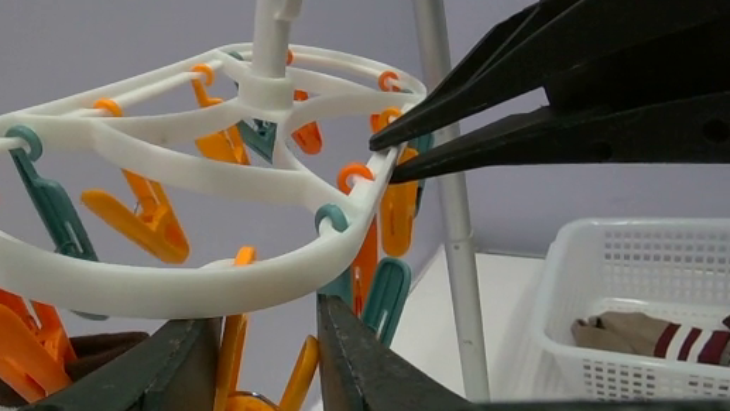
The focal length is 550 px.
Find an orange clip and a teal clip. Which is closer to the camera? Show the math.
Orange clip: pixel (223, 144), depth ≈ 23.5 cm
Teal clip: pixel (390, 286), depth ≈ 18.6 cm
Comparison: 18.6 < 23.5
Answer: teal clip
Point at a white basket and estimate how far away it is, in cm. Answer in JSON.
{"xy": [669, 270], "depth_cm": 65.6}
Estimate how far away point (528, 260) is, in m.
0.838
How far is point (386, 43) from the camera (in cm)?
73.8
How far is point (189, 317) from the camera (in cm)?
12.3
